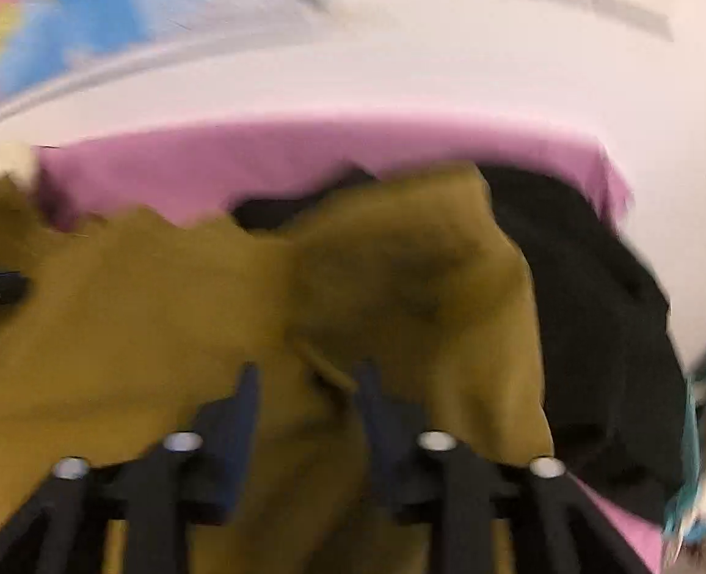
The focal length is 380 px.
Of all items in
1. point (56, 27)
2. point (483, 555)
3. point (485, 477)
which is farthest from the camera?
point (56, 27)

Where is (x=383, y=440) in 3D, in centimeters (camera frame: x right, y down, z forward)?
(0.8, 3.7, 8.5)

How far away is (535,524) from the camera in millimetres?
57

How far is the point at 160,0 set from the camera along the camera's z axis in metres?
0.20

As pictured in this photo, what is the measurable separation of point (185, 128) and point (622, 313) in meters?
0.34

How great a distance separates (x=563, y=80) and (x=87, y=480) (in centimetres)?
32.9

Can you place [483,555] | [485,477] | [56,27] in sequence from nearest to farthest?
1. [483,555]
2. [485,477]
3. [56,27]

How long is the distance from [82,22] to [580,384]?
442mm

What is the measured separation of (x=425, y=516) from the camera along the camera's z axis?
7.0cm

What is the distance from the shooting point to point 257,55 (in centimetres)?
24.0

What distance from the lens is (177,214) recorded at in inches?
13.01

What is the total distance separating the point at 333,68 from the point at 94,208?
29.9cm

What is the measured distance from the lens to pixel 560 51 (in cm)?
20.1

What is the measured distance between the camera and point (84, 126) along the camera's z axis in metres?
0.29

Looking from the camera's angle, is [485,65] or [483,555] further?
[485,65]

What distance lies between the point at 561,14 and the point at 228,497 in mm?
313

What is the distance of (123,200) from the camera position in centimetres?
32.9

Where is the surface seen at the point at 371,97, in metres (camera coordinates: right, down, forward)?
(0.017, -0.141, 0.257)

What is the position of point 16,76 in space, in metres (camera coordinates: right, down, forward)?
(-0.363, -0.234, 0.236)

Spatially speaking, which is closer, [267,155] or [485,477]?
[485,477]

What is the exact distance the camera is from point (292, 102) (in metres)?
0.27

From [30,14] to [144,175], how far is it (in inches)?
9.08

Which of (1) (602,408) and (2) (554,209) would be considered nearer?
(1) (602,408)
